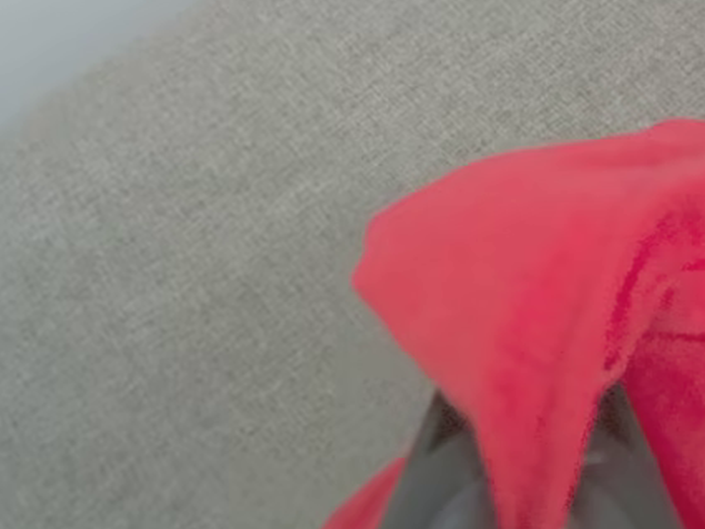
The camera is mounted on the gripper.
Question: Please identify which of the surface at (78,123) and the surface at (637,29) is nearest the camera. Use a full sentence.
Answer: Between the surface at (78,123) and the surface at (637,29), the one closer to the camera is the surface at (637,29).

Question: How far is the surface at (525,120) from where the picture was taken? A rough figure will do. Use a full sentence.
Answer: The image puts the surface at (525,120) at a depth of 10 inches.

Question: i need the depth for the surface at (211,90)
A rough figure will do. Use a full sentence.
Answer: The depth of the surface at (211,90) is 12 inches.

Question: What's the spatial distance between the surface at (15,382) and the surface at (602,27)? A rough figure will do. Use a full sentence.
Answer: Going straight from the surface at (15,382) to the surface at (602,27) covers 9 inches.

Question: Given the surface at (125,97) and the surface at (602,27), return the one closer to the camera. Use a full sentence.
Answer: Looking at the surface at (125,97) and the surface at (602,27), what sits nearer the lens is the surface at (602,27).

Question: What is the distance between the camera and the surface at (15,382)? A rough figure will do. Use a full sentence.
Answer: The surface at (15,382) appears at a camera distance of 12 inches.

